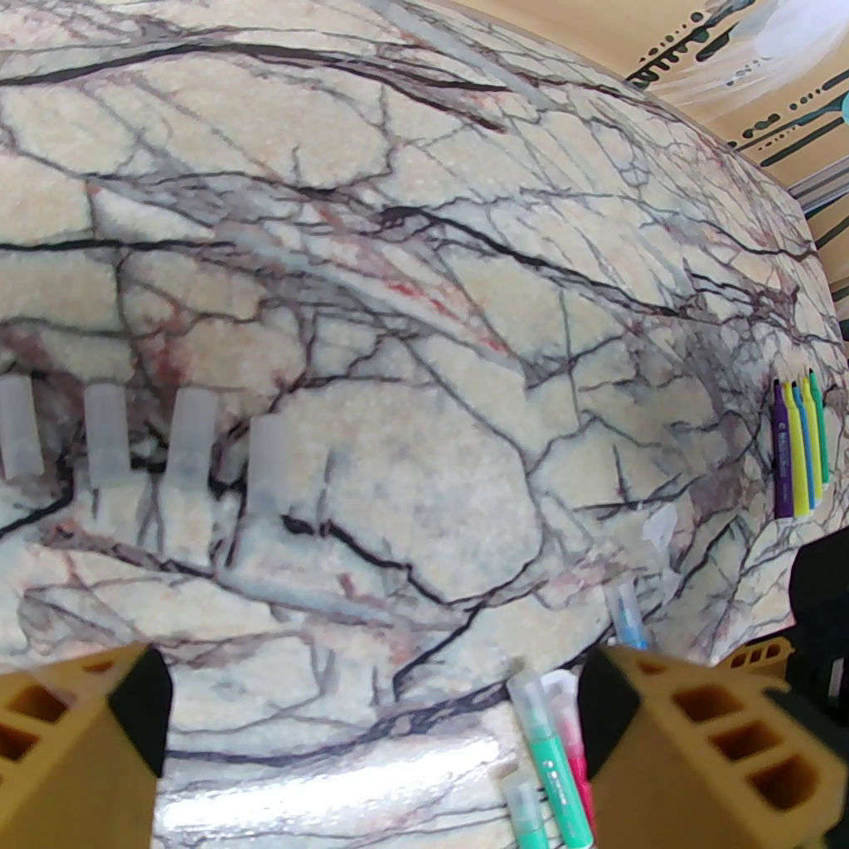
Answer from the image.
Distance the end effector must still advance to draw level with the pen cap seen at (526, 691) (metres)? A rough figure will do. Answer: 0.07 m.
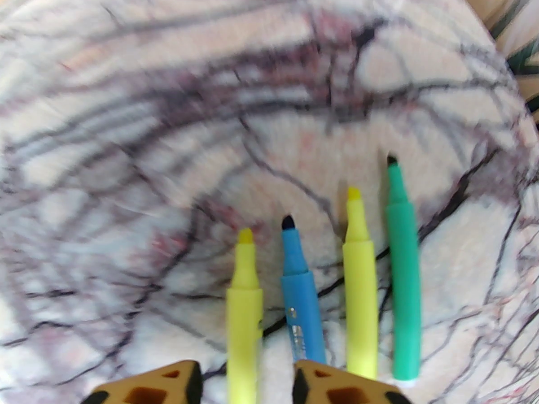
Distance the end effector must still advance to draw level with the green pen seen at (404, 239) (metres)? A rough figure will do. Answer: 0.05 m.
